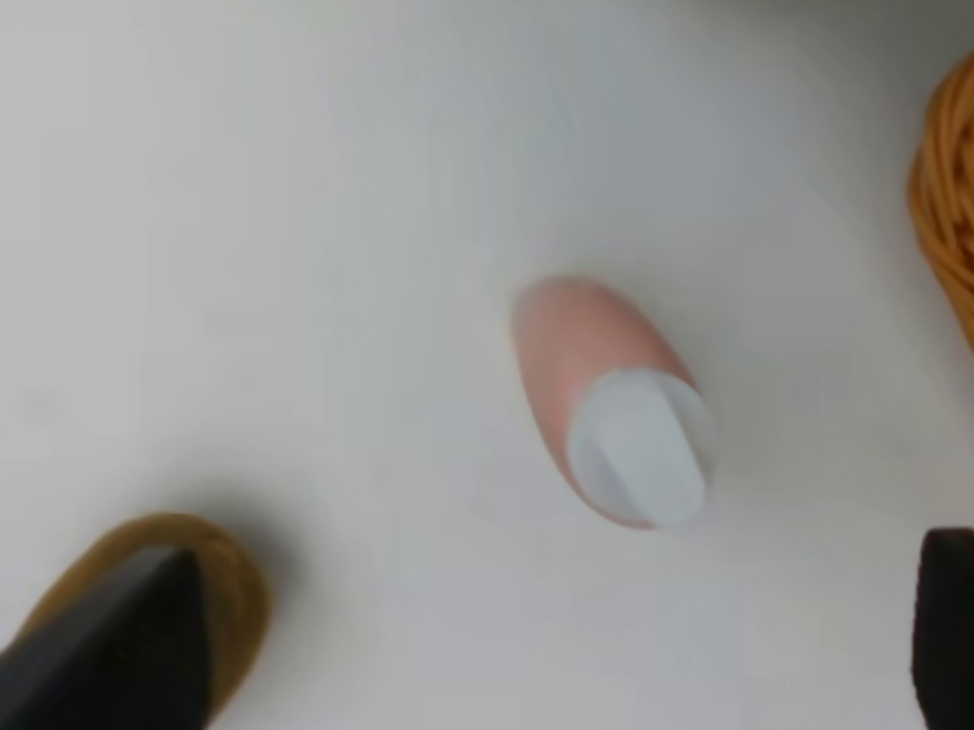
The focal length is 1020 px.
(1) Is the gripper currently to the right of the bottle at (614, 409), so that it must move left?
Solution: no
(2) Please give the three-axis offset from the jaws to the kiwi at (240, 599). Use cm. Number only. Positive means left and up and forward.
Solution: [7.6, -8.9, 11.7]
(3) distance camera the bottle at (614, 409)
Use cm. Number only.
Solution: 20.2
